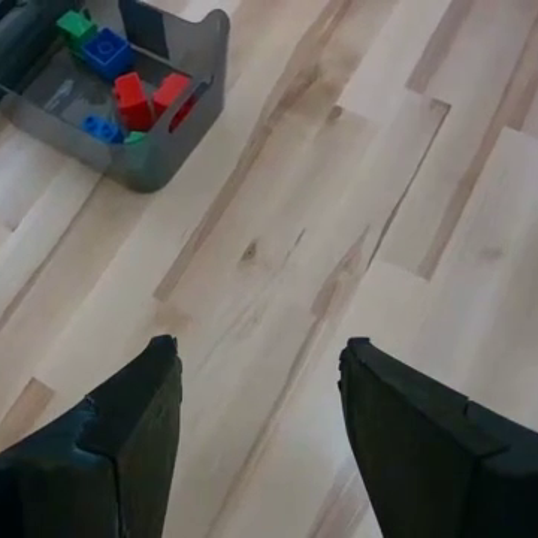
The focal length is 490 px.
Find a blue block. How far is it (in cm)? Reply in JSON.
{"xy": [105, 51], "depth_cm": 42.7}
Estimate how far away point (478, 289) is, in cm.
35.2
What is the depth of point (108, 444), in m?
0.061
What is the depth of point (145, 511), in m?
0.075
